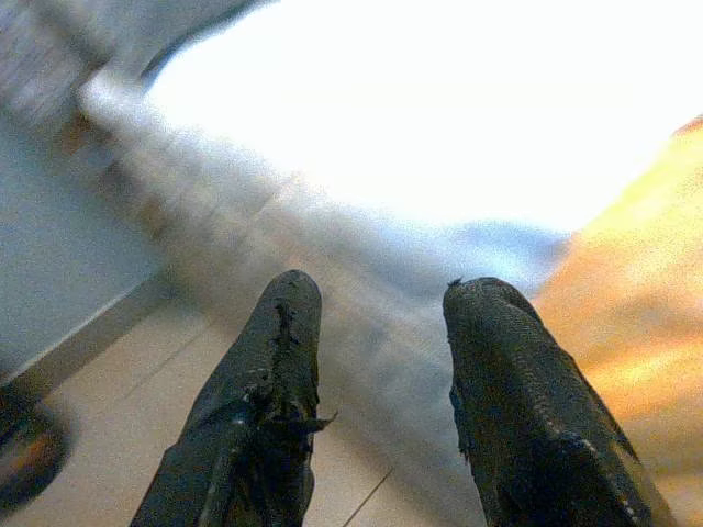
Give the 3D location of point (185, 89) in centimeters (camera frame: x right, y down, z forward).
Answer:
(-19.9, -20.9, 54.2)

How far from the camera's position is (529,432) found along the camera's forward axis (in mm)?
62

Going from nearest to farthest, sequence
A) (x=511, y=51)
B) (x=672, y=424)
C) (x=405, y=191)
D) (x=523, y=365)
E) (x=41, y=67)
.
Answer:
1. (x=523, y=365)
2. (x=672, y=424)
3. (x=405, y=191)
4. (x=511, y=51)
5. (x=41, y=67)

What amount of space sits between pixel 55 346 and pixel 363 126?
100.9 cm

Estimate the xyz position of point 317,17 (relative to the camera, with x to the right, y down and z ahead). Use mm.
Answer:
(-39, -307, 560)

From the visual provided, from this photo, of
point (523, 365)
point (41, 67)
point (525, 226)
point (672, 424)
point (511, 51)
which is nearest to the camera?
point (523, 365)

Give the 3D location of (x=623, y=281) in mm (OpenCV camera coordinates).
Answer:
(120, 9, 195)

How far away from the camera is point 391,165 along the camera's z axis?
321 mm

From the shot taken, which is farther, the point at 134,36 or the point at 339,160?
the point at 134,36

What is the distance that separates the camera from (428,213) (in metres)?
0.284

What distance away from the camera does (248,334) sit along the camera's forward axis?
76 millimetres

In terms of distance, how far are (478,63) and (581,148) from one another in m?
0.152

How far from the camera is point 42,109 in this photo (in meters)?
0.645

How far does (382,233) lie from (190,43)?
473 mm

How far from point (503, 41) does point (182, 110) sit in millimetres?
358

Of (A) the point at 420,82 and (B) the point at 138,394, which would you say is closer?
(A) the point at 420,82

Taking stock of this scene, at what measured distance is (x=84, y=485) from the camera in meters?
0.885

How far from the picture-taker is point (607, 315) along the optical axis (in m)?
0.199

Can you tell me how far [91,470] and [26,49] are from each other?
2.519ft

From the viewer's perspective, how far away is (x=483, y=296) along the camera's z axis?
0.088 m

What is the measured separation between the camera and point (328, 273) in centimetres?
38.6

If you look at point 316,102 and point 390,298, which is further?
point 316,102

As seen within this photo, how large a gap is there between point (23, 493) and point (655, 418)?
1.119 m
